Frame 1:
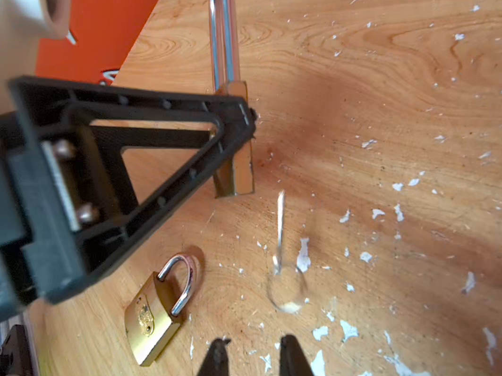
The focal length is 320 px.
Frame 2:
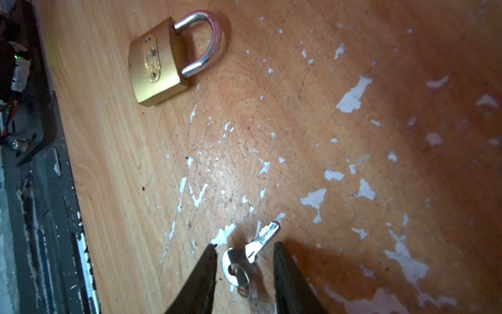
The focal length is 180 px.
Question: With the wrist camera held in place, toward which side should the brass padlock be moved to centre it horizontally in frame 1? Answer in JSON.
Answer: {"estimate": "right"}

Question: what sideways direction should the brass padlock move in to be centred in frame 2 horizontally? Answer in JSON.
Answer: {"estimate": "right"}

